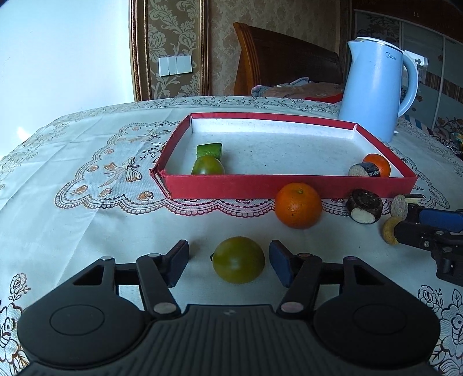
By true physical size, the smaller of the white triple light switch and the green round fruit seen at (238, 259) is the green round fruit.
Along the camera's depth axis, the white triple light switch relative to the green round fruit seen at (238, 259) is farther.
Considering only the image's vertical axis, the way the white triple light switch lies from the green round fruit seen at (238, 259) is up.
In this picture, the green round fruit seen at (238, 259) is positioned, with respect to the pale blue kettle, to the left.
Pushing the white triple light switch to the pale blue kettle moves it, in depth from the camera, closer
